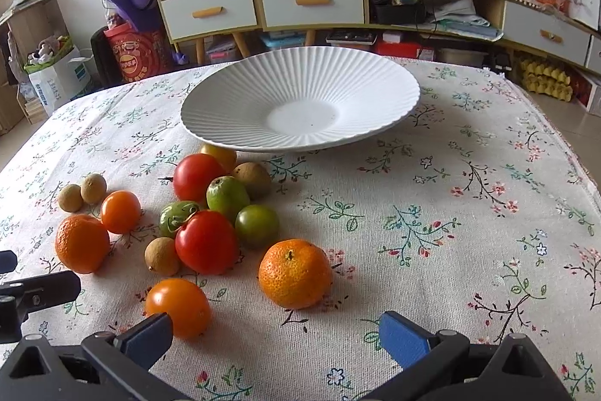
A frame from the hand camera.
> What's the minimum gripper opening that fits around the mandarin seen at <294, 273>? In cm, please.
4 cm or so.
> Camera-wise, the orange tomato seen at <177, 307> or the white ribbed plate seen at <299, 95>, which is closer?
The orange tomato is closer to the camera.
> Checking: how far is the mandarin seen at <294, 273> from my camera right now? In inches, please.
Roughly 6 in from the viewpoint.
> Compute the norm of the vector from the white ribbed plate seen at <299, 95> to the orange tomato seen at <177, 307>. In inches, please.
10 in
